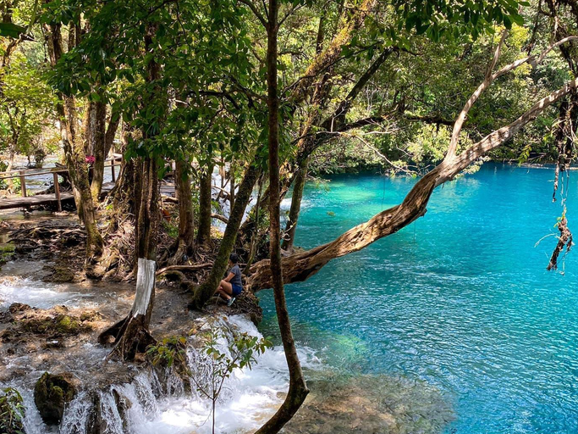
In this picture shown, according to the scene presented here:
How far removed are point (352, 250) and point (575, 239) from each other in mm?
13389

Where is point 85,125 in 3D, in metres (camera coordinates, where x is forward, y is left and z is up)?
(10.86, 4.46, 1.99)

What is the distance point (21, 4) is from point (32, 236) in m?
6.15

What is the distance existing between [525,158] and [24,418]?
7.01 metres

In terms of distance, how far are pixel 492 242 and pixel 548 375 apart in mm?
9558

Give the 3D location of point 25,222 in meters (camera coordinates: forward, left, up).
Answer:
(13.04, 6.91, -0.14)

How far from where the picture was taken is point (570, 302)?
39.6ft

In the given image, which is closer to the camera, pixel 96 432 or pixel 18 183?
pixel 96 432

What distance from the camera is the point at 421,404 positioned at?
7.56 m

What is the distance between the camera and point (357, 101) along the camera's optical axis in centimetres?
1154

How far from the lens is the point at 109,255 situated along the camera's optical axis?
9.90 metres

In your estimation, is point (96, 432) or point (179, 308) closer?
point (96, 432)

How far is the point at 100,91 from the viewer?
4323mm

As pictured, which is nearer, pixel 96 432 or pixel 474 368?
pixel 96 432

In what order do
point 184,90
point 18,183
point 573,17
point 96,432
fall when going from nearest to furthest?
point 184,90 < point 96,432 < point 573,17 < point 18,183

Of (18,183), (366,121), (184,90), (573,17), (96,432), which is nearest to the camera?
(184,90)

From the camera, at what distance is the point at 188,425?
638cm

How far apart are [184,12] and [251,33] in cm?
709

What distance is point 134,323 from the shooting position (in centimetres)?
627

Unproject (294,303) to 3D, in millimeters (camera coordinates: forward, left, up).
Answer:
(11890, -125, -2070)

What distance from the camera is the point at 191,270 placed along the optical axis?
9611 millimetres

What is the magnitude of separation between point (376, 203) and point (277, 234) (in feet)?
73.0

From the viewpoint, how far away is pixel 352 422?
22.7 feet
